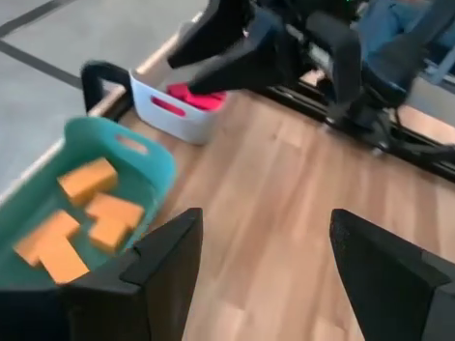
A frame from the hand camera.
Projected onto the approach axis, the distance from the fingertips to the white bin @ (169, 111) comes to 35.5 cm.
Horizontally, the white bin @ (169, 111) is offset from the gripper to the left.
